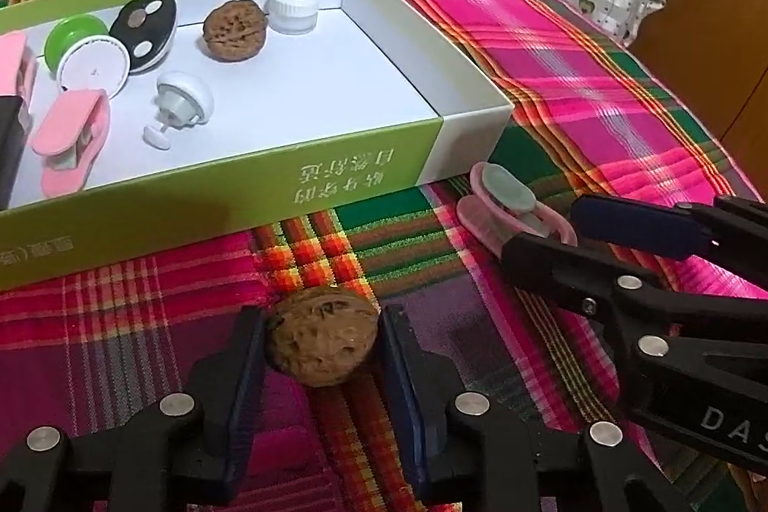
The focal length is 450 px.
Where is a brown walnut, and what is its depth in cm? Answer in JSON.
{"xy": [322, 343], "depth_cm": 10.4}
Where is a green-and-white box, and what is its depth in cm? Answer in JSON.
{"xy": [176, 211], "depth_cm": 12.6}
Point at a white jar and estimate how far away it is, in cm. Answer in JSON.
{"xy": [293, 7], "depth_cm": 21.8}
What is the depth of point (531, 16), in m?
0.317
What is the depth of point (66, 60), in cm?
15.3
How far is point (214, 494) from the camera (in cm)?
6.4
